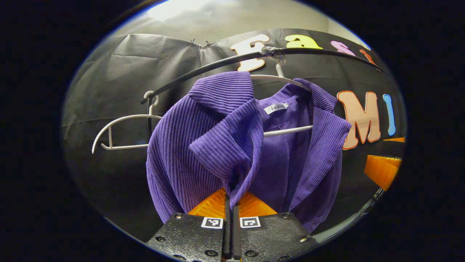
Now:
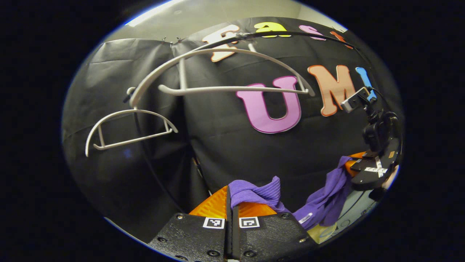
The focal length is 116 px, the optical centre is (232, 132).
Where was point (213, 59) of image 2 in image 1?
[239, 71]
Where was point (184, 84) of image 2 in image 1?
moved
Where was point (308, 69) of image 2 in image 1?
[338, 95]
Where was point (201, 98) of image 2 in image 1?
hidden
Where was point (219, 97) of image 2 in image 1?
hidden
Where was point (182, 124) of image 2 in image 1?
hidden
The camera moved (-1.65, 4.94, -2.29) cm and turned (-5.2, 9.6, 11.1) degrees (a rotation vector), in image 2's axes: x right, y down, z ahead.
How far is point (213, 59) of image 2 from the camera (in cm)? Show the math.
Match in image 1: (239, 71)
Lens distortion: too large to triangulate
Depth by eye ≈ 54.8 cm
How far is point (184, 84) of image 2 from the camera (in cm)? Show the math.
Match in image 1: it moved, so can't triangulate
Depth by eye ≈ 11.4 cm
